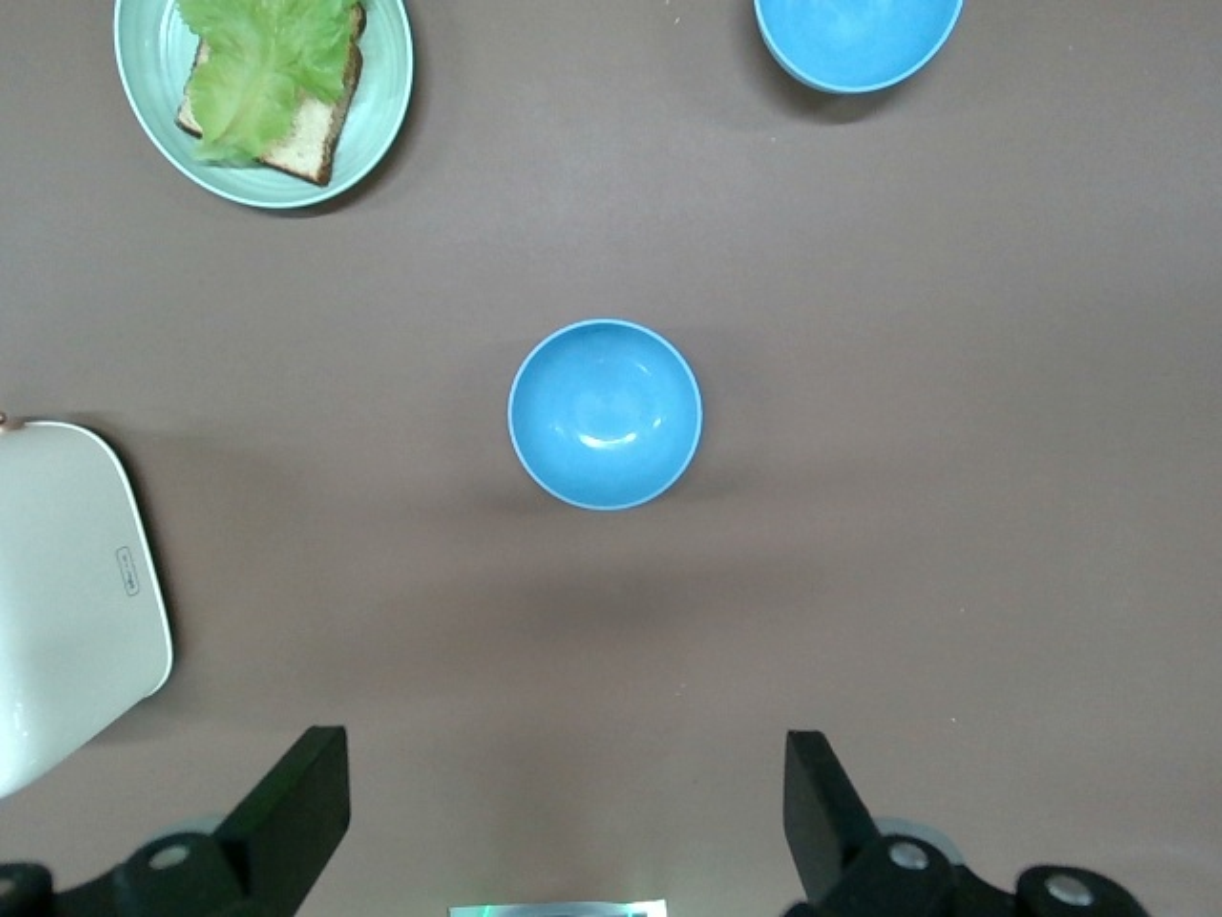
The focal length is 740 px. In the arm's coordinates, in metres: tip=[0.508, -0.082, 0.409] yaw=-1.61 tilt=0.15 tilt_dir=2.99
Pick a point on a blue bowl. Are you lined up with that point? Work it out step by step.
Blue bowl: at (604, 400)
Spot straight below the gripper: (611, 425)
Error right in the image: about -0.005 m
Error up in the image: about 0.019 m
Image right, in the arm's axes = (cos(yaw), sin(yaw)) = (cos(-1.61), sin(-1.61)) = (-0.039, -0.999)
Image up, in the arm's axes = (-sin(yaw), cos(yaw)) = (0.999, -0.039)
Move = error right * image right + error up * image up = -0.005 * (-0.039, -0.999) + 0.019 * (0.999, -0.039) = (0.019, 0.004) m
New position = tip + move = (0.508, -0.082) + (0.019, 0.004) = (0.527, -0.078) m
Distance to move = sqrt(0.019^2 + 0.004^2) = 0.019 m
Lined up (within 0.02 m)? 0.019 < 0.02, so yes
